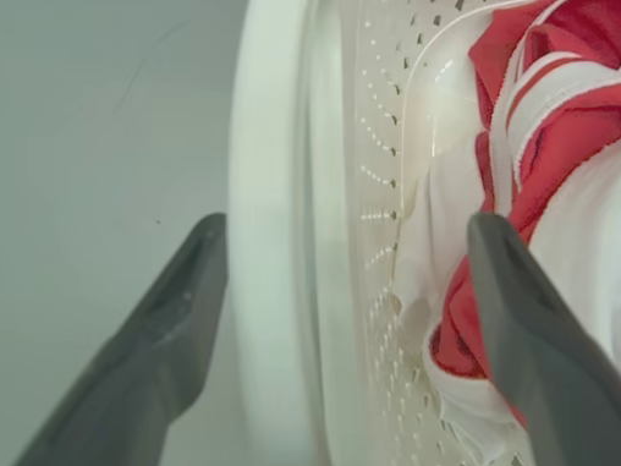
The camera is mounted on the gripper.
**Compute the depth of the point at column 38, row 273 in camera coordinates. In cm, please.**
27.4 cm

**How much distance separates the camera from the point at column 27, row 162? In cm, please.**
27.6 cm

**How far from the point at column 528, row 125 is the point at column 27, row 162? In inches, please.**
8.7 in

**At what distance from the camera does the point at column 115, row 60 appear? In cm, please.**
27.0 cm

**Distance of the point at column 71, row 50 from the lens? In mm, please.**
273 mm

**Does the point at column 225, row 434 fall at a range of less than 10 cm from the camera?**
no

